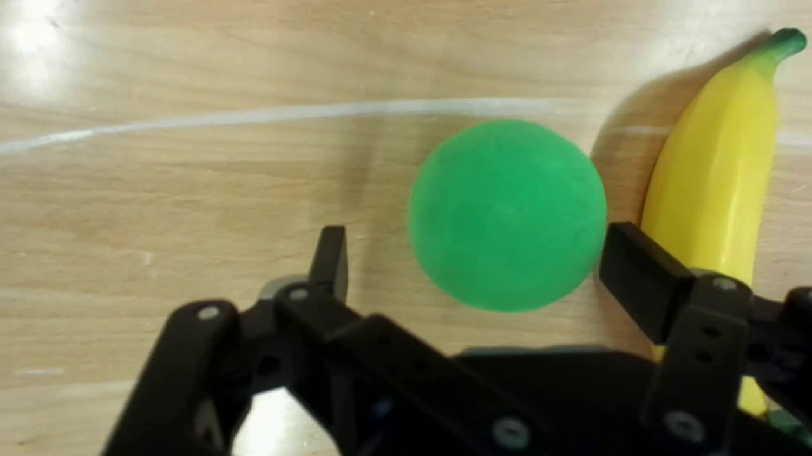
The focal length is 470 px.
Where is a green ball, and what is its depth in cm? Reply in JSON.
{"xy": [509, 201], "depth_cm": 12.4}
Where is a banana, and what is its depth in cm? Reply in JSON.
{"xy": [706, 195], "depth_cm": 15.2}
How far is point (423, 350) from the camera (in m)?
0.09
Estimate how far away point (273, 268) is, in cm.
17.7
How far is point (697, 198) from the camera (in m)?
0.15
